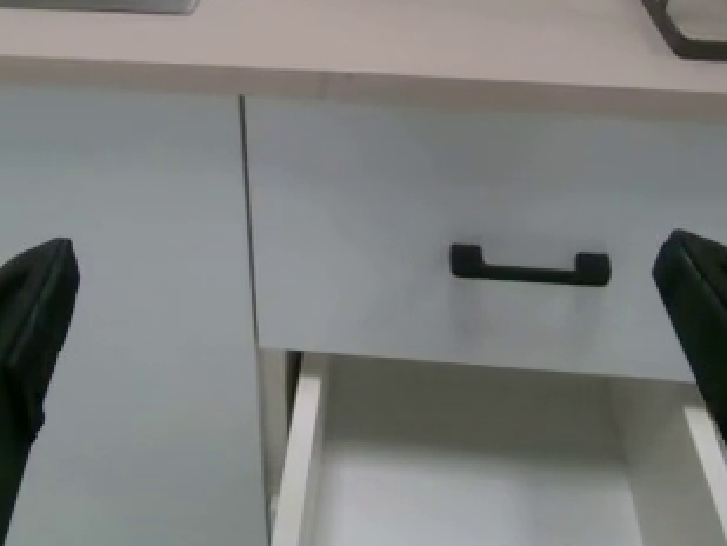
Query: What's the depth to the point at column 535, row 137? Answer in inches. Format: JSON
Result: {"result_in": 17.8}
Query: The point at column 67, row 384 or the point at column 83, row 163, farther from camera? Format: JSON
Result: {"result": "point at column 67, row 384"}
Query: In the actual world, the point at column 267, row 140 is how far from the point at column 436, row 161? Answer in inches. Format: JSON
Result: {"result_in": 4.0}
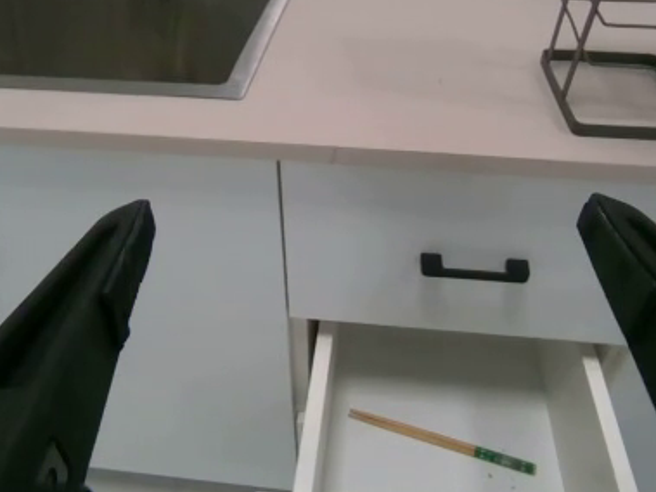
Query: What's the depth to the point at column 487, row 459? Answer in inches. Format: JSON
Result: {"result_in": 26.6}
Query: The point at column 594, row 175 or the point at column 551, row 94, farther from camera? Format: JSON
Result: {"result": "point at column 551, row 94"}
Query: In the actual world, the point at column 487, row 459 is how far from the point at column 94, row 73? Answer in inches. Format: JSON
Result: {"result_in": 31.8}
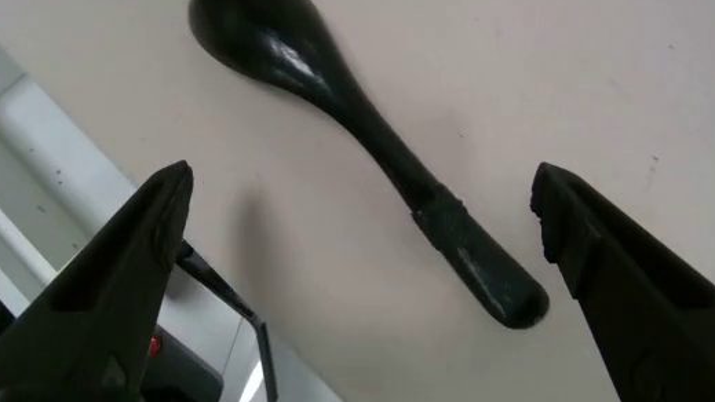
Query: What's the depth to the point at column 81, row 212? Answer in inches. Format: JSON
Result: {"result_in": 21.7}
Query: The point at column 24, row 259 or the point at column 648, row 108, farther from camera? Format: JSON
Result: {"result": "point at column 24, row 259"}
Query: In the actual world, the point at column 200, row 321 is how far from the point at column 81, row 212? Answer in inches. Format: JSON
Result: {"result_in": 9.2}
